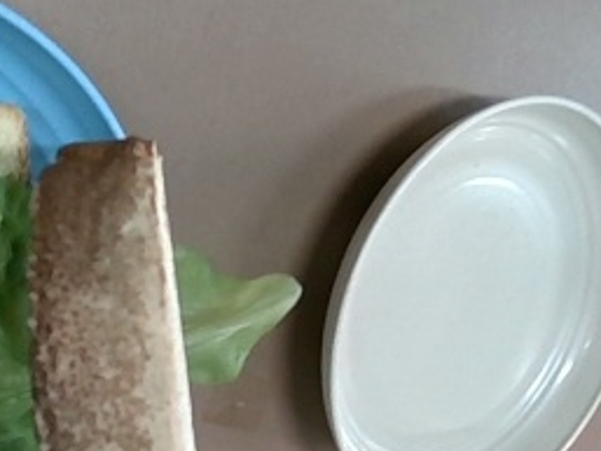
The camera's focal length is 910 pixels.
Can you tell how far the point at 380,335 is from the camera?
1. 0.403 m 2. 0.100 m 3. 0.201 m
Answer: 1. 0.403 m
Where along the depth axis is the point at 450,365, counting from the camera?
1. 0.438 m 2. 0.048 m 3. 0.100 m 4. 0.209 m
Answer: 1. 0.438 m
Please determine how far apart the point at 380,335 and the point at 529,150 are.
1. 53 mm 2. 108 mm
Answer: 2. 108 mm
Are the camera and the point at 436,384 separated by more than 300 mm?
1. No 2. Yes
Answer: 2. Yes
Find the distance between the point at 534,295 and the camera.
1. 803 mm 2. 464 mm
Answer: 2. 464 mm
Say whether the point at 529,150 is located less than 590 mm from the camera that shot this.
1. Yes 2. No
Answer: 1. Yes
